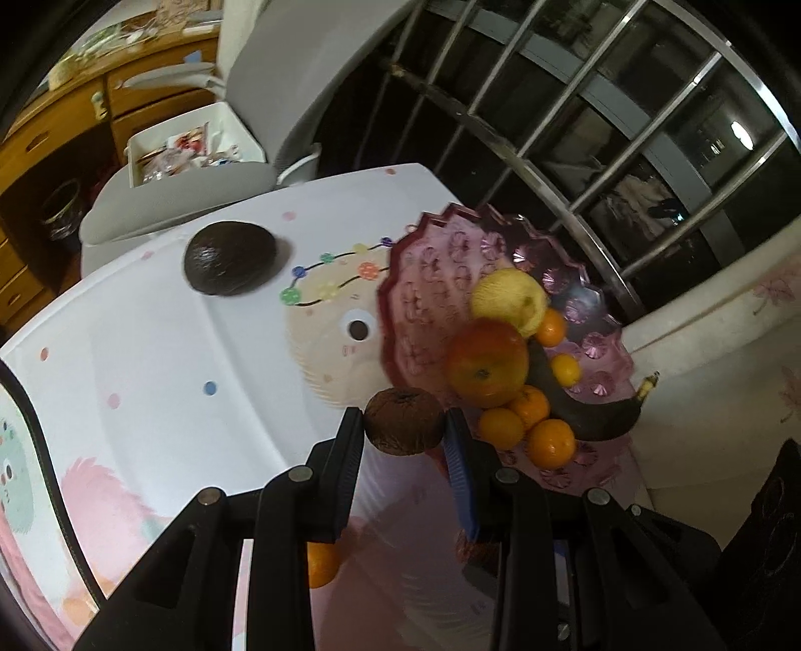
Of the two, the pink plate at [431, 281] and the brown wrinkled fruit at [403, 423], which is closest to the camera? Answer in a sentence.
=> Measured from the camera, the closer of the pink plate at [431, 281] and the brown wrinkled fruit at [403, 423] is the brown wrinkled fruit.
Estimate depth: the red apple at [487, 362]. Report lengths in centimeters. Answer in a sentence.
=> In this image, the depth of the red apple at [487, 362] is roughly 21.5 cm.
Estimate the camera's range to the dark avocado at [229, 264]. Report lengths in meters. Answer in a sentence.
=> Looking through the camera, the dark avocado at [229, 264] is about 0.195 m away.
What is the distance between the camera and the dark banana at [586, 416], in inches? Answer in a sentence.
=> In this image, the depth of the dark banana at [586, 416] is roughly 9.1 in.
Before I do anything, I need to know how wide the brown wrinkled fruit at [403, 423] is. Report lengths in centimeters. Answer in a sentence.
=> To fit around the brown wrinkled fruit at [403, 423], the fingers should spread 3.1 cm.
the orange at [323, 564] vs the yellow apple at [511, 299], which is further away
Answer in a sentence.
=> Of the orange at [323, 564] and the yellow apple at [511, 299], the one with the larger depth is the yellow apple.
